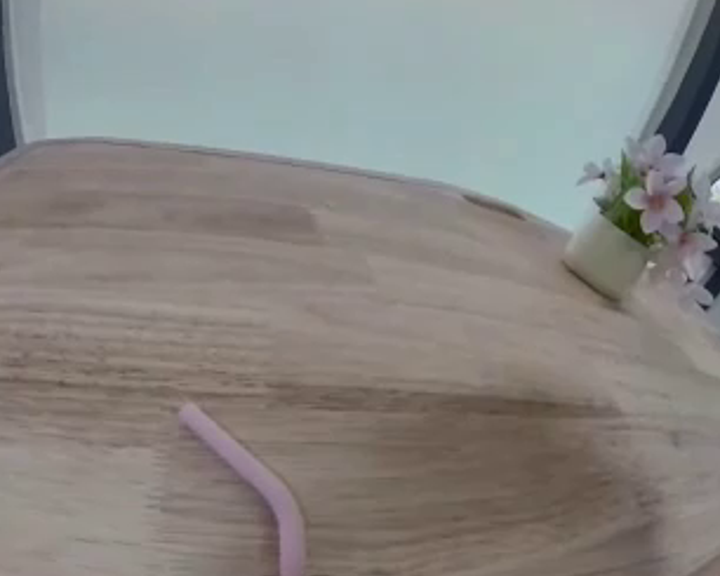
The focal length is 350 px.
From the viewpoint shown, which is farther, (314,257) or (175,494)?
(314,257)

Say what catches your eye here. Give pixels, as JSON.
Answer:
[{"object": "straw", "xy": [288, 574]}]

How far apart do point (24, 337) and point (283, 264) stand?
0.160 metres

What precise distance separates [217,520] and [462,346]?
17.5 cm

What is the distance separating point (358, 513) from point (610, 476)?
6.32 inches

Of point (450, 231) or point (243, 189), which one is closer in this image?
point (243, 189)

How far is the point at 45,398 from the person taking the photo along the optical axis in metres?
0.105

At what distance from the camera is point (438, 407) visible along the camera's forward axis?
0.170m

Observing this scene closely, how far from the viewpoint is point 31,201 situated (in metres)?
0.237

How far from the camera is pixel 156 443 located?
4.24 inches

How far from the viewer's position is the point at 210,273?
20.6 cm

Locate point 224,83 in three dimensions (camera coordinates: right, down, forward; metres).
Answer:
(-0.255, -0.437, 0.693)

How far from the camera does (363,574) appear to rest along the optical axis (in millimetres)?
92

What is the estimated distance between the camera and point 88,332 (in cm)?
14.0

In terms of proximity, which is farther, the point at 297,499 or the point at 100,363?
the point at 100,363

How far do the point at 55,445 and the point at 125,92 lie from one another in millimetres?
809

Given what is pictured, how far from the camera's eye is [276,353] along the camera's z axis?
16.7cm

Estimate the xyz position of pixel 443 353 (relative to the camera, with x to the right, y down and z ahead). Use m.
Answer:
(0.050, 0.037, 0.208)
